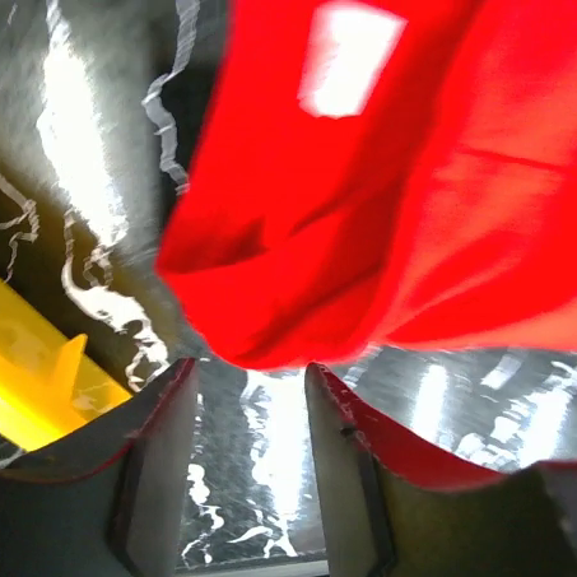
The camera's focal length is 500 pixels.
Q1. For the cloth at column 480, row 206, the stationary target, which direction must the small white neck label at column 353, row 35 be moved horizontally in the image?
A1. right

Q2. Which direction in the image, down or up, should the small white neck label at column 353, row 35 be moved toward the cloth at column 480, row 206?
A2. down

